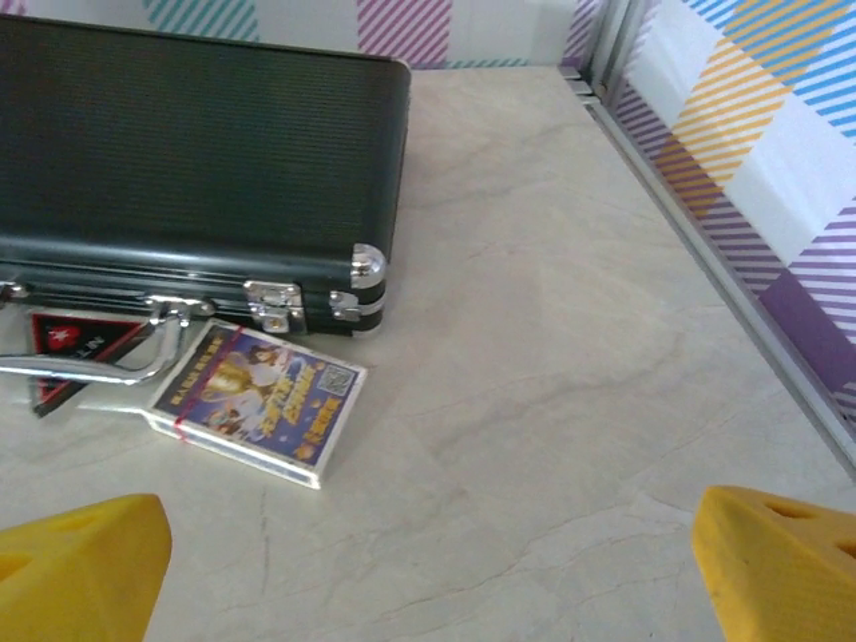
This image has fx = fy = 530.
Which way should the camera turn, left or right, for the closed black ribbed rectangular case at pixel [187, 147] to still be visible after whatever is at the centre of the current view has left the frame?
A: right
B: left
B: left
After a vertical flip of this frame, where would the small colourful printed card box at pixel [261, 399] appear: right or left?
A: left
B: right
A: left
